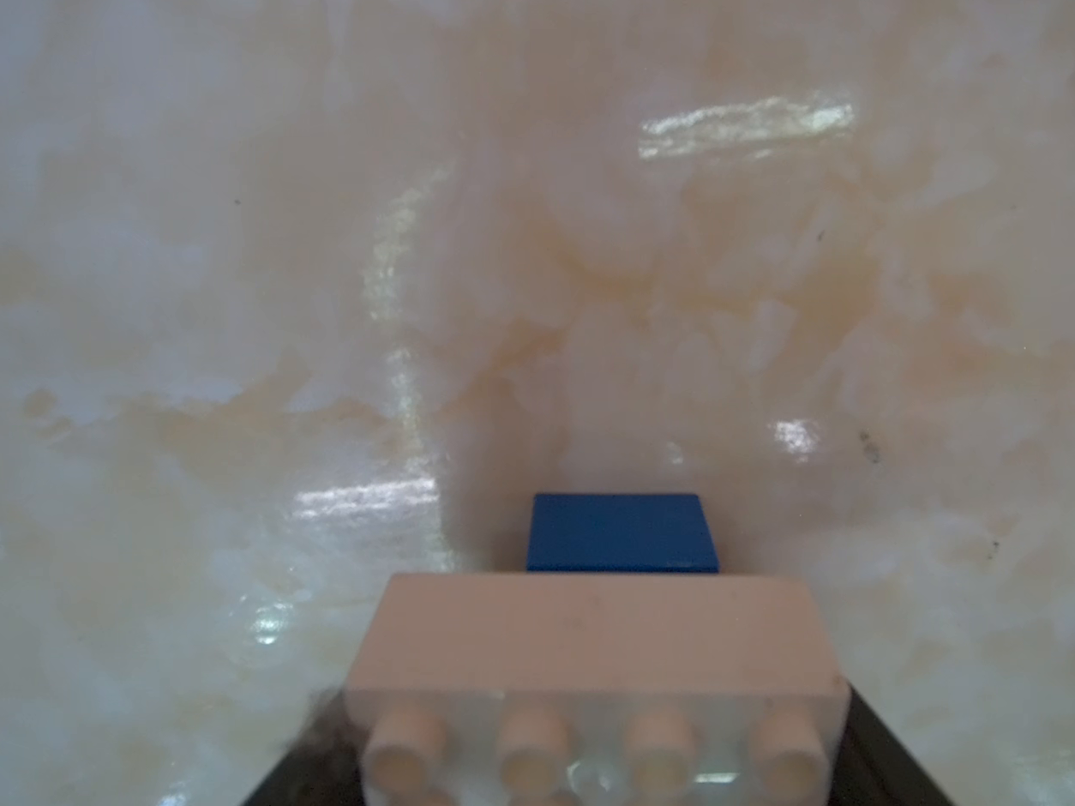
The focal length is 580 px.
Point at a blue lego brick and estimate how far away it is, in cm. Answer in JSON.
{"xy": [593, 532], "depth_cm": 10.1}
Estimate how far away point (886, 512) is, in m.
0.114
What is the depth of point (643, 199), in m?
0.094
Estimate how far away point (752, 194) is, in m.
0.094
